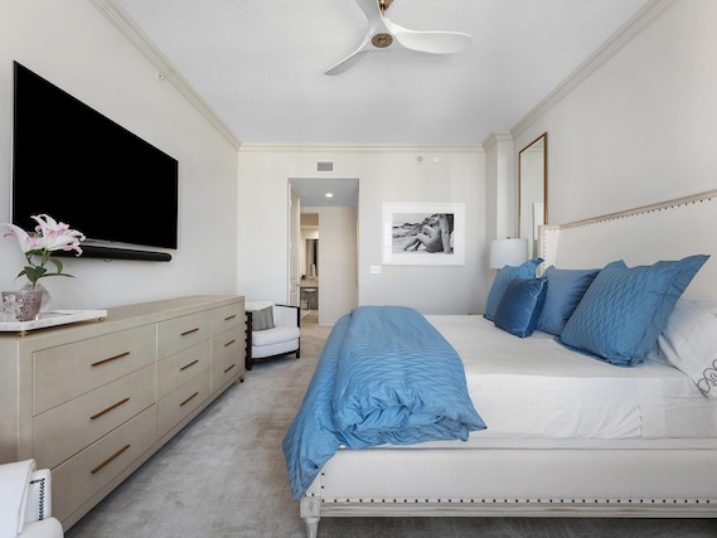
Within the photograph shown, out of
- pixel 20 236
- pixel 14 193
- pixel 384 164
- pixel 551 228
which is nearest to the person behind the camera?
pixel 20 236

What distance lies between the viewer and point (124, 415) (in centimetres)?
157

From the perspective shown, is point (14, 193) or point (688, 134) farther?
point (688, 134)

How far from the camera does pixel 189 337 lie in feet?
7.09

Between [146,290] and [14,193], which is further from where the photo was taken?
[146,290]

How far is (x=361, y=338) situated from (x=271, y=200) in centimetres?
330

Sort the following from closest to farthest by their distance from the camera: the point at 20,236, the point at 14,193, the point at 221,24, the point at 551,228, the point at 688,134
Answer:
the point at 20,236
the point at 14,193
the point at 688,134
the point at 221,24
the point at 551,228

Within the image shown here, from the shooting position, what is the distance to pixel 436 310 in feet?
15.0

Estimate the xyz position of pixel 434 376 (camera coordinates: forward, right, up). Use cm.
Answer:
(132, 29, -41)

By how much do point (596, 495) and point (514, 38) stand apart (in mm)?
2714

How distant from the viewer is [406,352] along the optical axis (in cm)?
148

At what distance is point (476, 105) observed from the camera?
3.40m

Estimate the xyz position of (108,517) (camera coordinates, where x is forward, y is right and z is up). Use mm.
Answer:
(1457, -1069, -1064)

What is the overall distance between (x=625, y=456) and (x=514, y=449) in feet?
1.34

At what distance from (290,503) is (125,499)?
765 millimetres

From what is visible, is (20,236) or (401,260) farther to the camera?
(401,260)

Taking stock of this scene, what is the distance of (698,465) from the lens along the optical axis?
131 centimetres

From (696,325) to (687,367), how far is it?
177 mm

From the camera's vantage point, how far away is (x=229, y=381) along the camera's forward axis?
2826mm

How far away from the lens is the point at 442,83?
2.99 meters

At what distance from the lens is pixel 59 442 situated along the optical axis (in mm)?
1222

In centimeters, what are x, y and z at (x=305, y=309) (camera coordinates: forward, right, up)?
(890, -138, -105)

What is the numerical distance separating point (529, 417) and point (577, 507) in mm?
360
